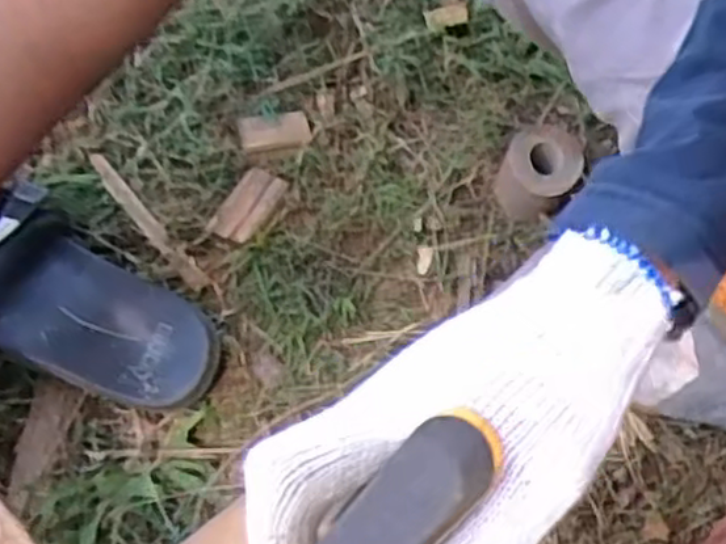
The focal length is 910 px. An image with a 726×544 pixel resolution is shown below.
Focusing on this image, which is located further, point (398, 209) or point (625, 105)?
point (398, 209)

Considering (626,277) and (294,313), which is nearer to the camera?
(626,277)

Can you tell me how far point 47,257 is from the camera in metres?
0.669

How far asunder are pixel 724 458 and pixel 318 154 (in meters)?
0.394

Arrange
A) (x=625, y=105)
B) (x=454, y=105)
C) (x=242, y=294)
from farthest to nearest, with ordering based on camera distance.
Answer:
(x=454, y=105), (x=242, y=294), (x=625, y=105)

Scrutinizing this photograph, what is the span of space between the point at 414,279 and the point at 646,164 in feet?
1.337

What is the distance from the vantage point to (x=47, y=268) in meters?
0.668

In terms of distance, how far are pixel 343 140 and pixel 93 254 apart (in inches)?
8.58

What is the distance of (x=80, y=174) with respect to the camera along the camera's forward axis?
0.728m

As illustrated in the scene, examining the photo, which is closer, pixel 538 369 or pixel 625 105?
pixel 538 369

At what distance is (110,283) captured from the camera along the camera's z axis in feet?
2.217

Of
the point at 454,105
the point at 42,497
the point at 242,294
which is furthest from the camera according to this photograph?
the point at 454,105

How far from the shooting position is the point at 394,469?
262 mm

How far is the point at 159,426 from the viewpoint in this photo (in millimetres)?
665

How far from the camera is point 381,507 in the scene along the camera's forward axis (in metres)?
0.259

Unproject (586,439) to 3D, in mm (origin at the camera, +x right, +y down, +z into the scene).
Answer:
(70, 52, 279)

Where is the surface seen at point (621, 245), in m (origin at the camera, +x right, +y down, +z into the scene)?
(0.087, -0.009, 0.303)

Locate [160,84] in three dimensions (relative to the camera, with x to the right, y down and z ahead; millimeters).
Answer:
(-162, -151, 762)

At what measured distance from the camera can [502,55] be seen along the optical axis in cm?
78.2

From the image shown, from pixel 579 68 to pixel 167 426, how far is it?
37.9cm

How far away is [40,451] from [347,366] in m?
0.222

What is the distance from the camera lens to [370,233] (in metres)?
0.729

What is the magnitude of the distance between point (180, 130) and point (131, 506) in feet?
0.981
